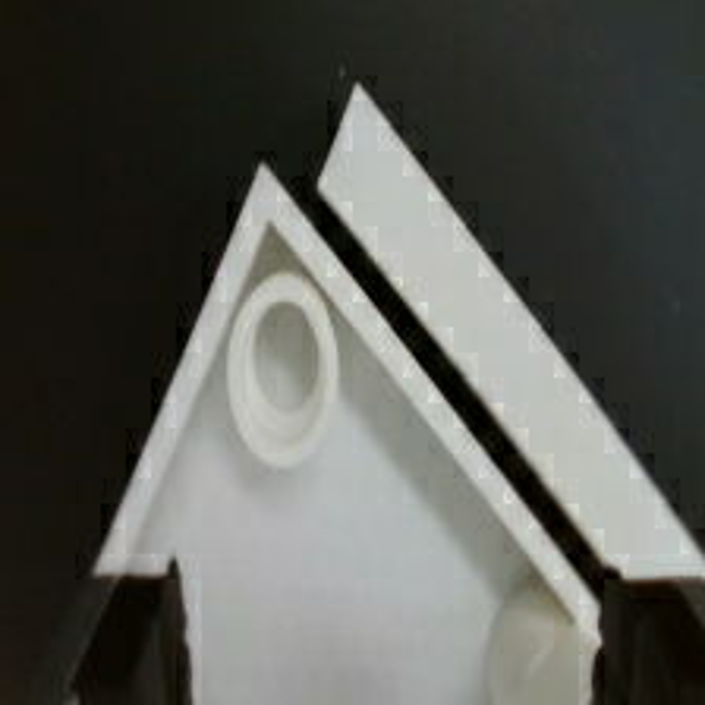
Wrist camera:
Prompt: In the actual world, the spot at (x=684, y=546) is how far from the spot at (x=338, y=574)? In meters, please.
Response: Roughly 0.120 m in a straight line.

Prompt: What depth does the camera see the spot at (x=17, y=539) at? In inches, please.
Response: Close to 6.7 in.

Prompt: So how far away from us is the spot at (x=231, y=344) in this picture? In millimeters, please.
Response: Around 150 mm.

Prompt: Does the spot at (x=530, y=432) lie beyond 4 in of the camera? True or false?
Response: True

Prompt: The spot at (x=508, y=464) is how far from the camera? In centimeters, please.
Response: It's about 18.4 cm away.

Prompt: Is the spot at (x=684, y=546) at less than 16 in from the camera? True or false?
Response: True

